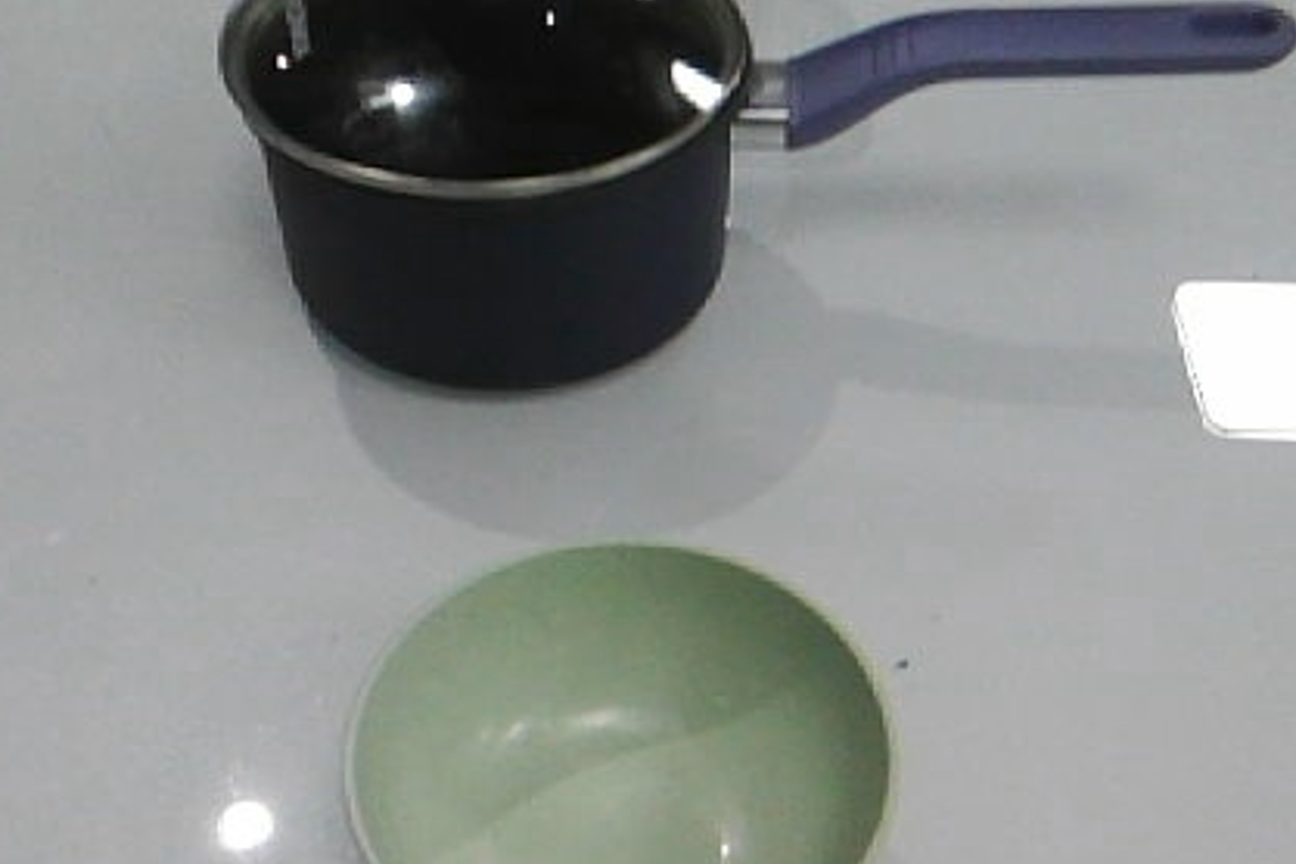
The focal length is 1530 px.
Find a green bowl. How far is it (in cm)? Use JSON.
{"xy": [616, 756], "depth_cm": 44.4}
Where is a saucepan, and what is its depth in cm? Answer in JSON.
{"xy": [501, 166], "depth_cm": 46.7}
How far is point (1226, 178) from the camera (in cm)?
61.9
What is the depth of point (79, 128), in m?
0.623
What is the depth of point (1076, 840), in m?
0.428
